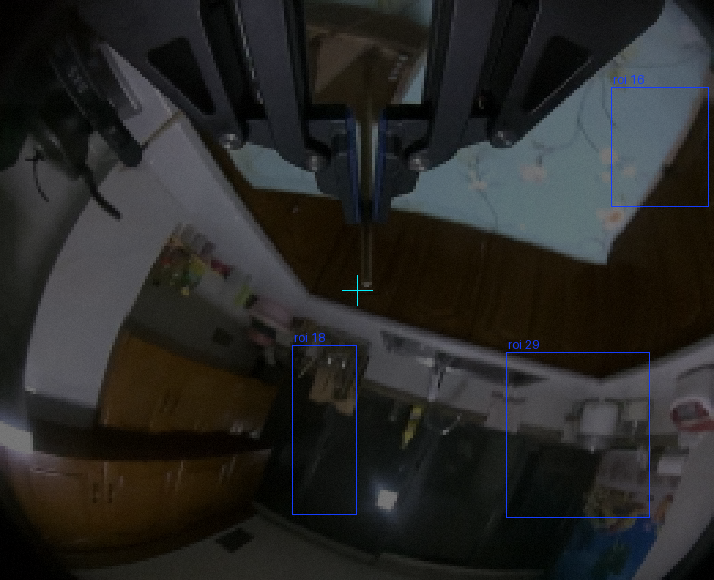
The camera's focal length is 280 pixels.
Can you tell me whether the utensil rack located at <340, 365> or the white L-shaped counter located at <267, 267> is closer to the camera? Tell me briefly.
The white L-shaped counter is nearer the lens.
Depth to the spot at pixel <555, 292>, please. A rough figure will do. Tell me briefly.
I'd estimate 109 cm.
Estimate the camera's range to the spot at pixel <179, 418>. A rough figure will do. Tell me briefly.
It's roughly 87 cm from the lens.
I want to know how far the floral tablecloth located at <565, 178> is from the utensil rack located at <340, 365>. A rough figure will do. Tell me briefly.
Looks like 137 cm.
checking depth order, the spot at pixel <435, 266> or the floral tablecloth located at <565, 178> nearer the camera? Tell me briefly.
The floral tablecloth located at <565, 178> is in front.
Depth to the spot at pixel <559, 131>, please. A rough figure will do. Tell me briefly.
24 cm.
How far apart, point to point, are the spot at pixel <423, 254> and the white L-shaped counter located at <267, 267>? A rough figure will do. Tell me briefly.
~70 cm
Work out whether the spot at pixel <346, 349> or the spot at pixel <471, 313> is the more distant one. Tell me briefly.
I think the spot at pixel <346, 349>.
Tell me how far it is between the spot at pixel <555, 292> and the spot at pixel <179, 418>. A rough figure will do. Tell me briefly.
Somewhere around 179 cm.
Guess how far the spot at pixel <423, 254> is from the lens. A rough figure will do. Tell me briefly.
Looks like 127 cm.
